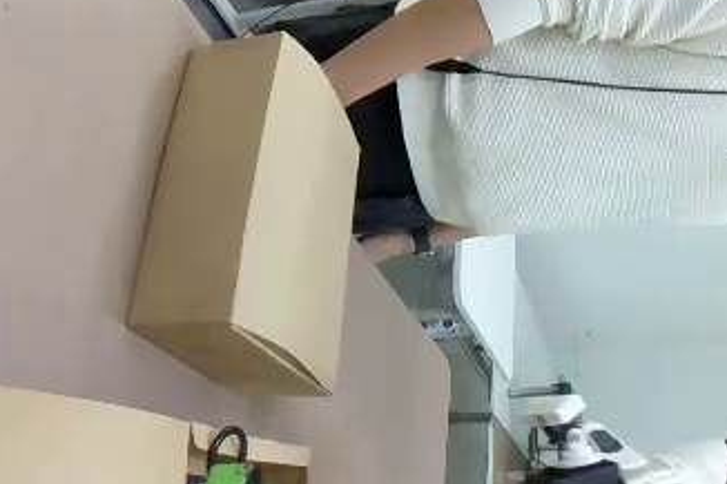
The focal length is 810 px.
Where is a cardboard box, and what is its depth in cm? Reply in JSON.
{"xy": [241, 279], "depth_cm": 52.3}
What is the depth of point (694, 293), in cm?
364.2
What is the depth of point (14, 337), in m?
0.42
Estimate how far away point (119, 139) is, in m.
0.54
